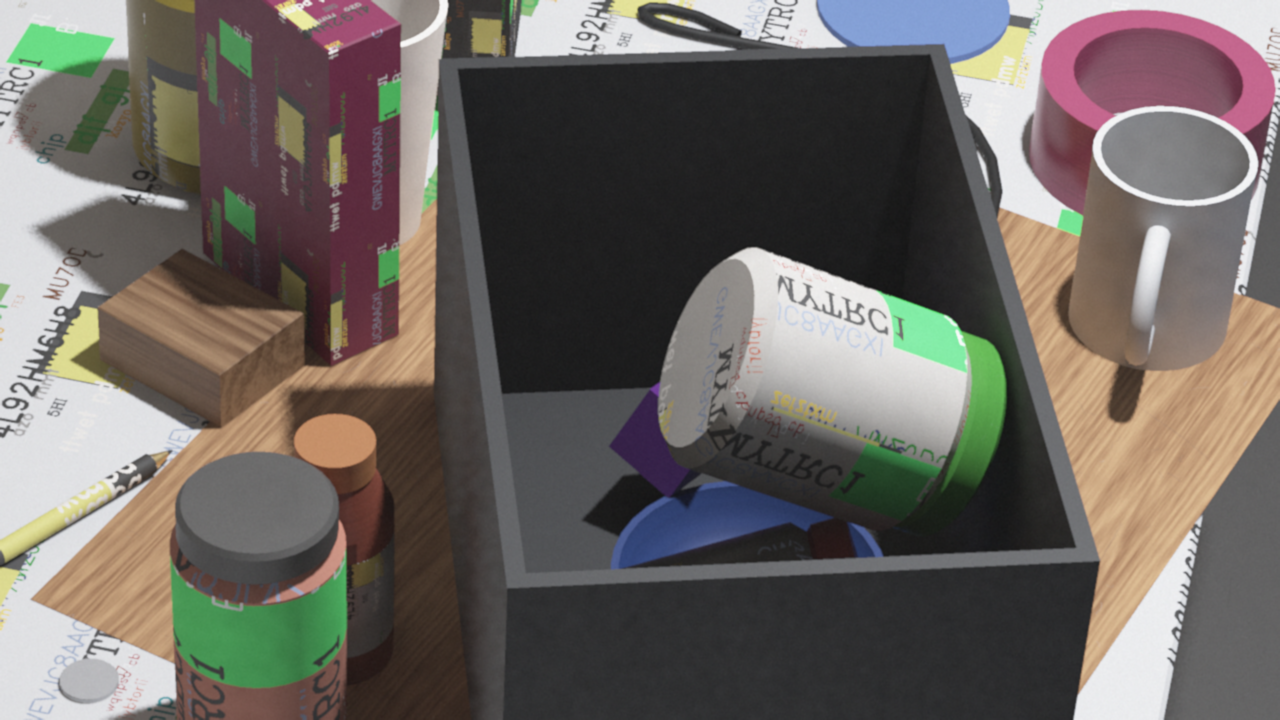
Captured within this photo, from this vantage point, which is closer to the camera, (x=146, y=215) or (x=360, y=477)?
(x=360, y=477)

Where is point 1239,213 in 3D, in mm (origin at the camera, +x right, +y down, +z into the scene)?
(249, -61, 1606)

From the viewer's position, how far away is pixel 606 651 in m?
1.300

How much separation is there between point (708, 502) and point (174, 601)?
241mm

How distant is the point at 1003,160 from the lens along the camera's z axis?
5.759ft

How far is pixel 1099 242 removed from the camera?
1.621 m

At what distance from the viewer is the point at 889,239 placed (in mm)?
1580

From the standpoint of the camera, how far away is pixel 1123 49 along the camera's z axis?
1.763 meters

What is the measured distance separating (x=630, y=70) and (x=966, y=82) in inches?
13.01

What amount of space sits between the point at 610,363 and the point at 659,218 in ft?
0.254

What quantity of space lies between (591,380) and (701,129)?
0.440ft

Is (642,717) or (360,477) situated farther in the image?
(360,477)

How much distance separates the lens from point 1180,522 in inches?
61.87

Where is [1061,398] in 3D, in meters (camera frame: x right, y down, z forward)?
(0.177, 0.016, 1.628)

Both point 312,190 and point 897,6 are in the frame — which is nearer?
point 312,190

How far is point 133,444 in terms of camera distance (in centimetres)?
157.9

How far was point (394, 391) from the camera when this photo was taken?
161.2 cm
